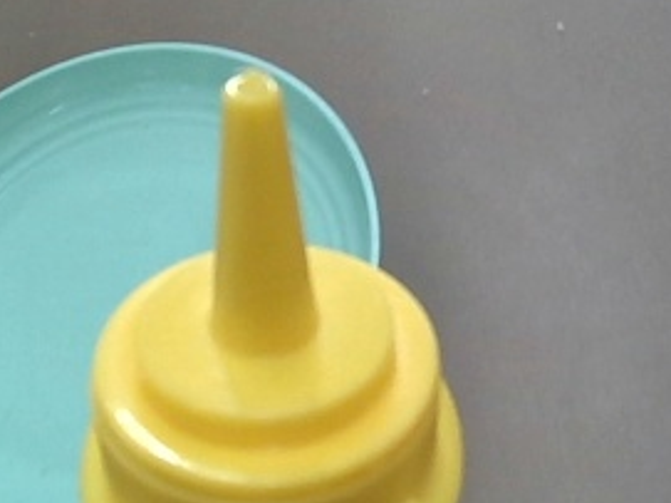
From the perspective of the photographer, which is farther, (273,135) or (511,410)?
(511,410)

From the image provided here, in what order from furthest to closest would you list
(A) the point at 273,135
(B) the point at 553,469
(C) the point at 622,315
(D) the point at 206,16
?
(D) the point at 206,16 > (C) the point at 622,315 > (B) the point at 553,469 > (A) the point at 273,135

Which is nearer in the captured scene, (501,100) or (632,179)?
(632,179)

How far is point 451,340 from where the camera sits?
32.8 centimetres

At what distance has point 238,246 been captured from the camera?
9.7 cm

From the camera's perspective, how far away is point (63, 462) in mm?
324

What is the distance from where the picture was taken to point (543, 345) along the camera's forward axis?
0.321 m

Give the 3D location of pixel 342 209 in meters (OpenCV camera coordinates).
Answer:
(0.003, -0.015, 0.342)

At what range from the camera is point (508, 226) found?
1.131ft

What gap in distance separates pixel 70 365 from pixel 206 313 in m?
0.255

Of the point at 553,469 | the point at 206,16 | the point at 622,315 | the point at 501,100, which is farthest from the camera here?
the point at 206,16

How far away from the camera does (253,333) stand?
100 mm

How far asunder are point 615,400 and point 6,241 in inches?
9.24

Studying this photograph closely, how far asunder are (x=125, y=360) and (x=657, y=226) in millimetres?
267

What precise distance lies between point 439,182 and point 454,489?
256 mm

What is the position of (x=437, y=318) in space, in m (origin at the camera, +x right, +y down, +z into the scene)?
(0.035, 0.023, 0.333)

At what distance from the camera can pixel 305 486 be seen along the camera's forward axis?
97 millimetres

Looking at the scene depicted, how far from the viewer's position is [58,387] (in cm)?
34.0

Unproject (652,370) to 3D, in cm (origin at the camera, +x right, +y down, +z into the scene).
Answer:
(10.3, 3.9, 30.9)

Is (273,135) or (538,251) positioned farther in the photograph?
(538,251)

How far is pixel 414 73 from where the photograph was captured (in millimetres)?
387

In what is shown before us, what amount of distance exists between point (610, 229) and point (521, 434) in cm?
8.2
